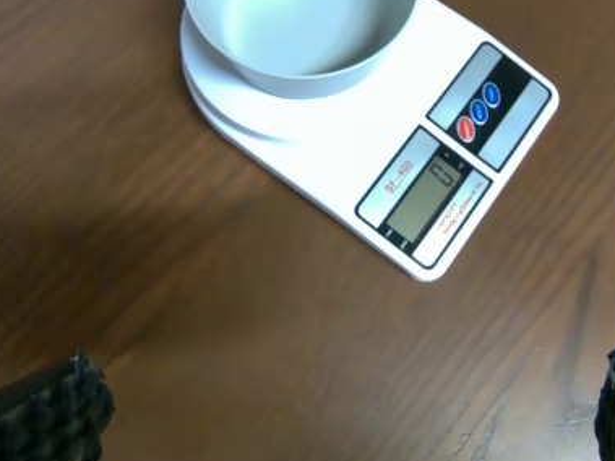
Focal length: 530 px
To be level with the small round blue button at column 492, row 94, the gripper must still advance 25.1 centimeters.
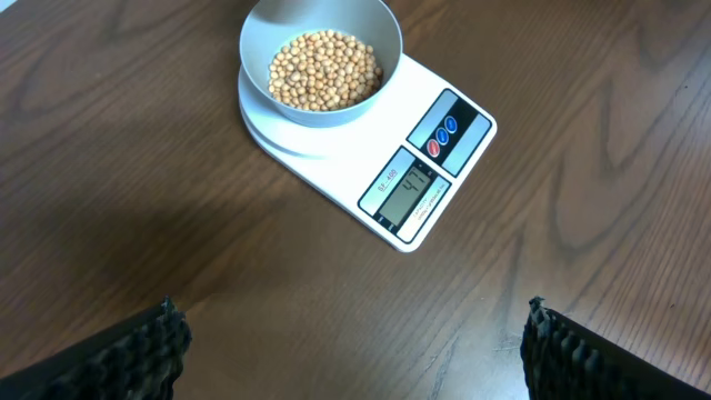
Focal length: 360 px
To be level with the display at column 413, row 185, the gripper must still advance 21.2 centimeters.
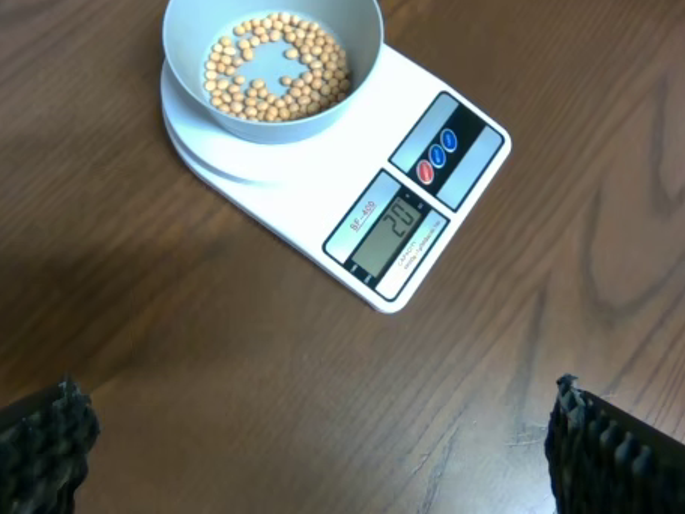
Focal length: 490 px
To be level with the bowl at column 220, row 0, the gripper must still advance 25.8 centimeters.
